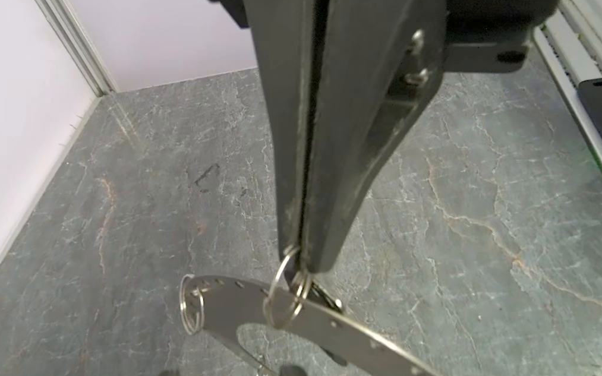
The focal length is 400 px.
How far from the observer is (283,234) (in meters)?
0.112

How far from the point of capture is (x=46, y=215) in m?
0.545

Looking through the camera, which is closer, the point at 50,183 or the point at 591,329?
the point at 591,329

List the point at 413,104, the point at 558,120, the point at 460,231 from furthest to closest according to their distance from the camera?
the point at 558,120
the point at 460,231
the point at 413,104

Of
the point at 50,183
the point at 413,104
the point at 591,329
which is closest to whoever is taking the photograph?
the point at 413,104

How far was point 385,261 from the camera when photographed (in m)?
0.411

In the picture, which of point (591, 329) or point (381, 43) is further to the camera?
point (591, 329)

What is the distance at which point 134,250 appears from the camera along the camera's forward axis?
0.473 m

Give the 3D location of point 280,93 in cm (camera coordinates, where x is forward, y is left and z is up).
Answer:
(10.8, 0.6, 2.4)

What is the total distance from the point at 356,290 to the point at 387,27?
1.072 ft

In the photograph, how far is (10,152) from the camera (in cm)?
56.6

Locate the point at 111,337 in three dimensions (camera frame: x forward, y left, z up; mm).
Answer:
(406, 203, -150)

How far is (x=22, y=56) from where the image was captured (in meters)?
0.594

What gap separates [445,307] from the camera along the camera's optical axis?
0.376 m

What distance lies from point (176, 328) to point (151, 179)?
0.226 meters

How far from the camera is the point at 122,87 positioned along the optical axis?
782 millimetres

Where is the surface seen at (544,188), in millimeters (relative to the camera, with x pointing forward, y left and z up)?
(432, -222, 2)

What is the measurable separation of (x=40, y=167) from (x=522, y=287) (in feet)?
2.211

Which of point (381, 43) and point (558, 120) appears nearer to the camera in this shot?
point (381, 43)

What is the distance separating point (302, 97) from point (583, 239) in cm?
37.6

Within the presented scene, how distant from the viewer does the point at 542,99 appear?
503 millimetres

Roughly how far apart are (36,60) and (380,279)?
648 millimetres

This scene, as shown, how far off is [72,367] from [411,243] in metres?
0.366
